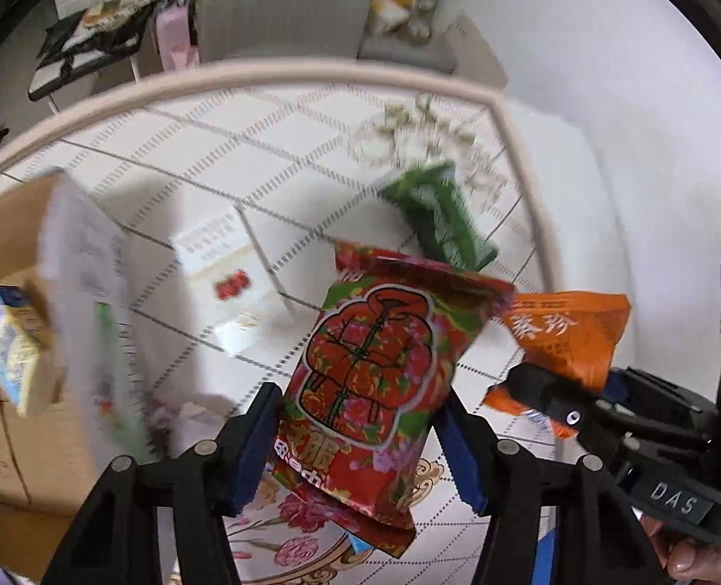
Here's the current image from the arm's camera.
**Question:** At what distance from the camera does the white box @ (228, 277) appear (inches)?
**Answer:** 8.4 inches.

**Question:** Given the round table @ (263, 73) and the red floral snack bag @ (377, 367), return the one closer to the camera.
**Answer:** The red floral snack bag.

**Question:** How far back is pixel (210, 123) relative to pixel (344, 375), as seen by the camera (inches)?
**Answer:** 4.7 inches.

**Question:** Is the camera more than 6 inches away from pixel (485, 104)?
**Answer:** Yes.

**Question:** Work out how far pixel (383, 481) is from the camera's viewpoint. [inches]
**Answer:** 3.2 inches.

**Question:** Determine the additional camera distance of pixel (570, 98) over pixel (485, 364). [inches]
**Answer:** 7.8 inches.

